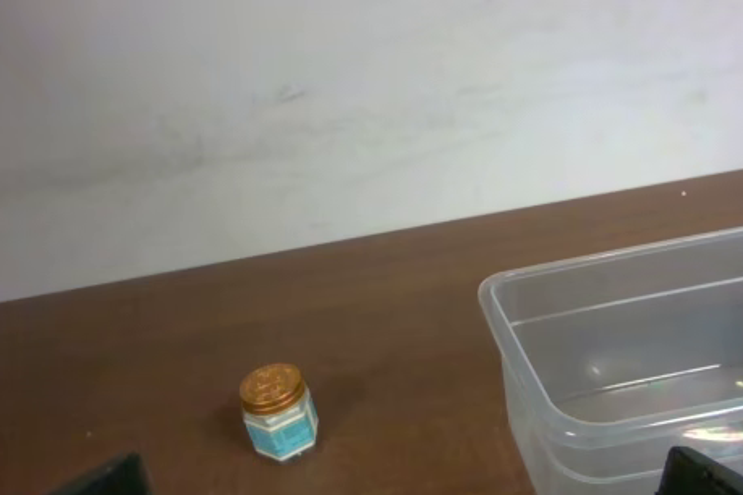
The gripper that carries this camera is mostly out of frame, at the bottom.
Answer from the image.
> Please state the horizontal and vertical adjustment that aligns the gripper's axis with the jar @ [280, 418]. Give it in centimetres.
7.7 centimetres left; 13.4 centimetres down
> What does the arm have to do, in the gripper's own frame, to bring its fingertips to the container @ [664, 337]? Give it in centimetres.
16.2 centimetres right; 10.0 centimetres down; 21.7 centimetres forward
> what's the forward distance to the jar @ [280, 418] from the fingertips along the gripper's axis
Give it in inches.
approx. 7.0 inches
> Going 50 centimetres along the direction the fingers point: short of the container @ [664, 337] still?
no
